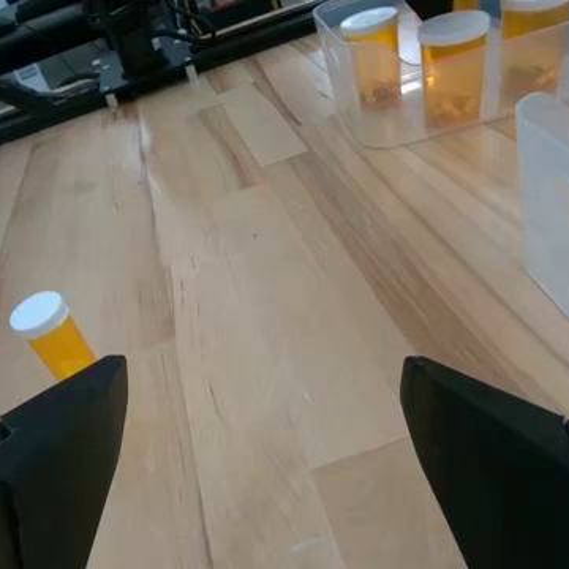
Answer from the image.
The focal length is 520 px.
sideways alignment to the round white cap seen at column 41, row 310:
Left 96 millimetres.
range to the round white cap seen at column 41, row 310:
240 millimetres.
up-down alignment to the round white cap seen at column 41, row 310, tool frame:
Down 39 millimetres.
